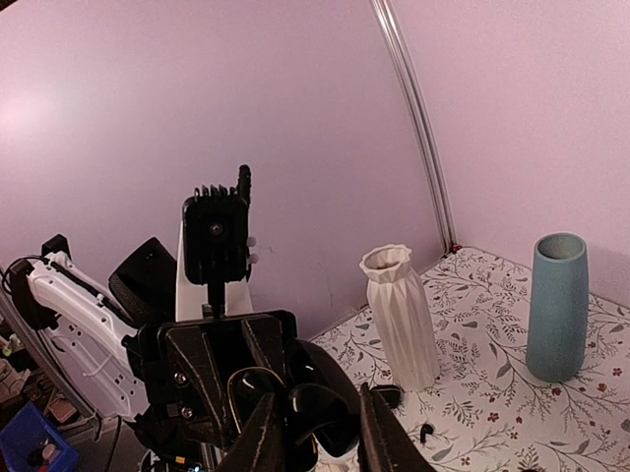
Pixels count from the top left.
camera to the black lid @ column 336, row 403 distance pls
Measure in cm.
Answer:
around 9.8 centimetres
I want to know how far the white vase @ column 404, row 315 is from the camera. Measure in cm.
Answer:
around 42.3 centimetres
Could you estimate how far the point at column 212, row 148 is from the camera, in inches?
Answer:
around 24.1 inches
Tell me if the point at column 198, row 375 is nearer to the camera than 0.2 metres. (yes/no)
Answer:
yes
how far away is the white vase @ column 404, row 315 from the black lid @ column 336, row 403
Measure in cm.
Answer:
around 34.7 centimetres
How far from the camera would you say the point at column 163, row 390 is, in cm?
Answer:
around 16.8 centimetres
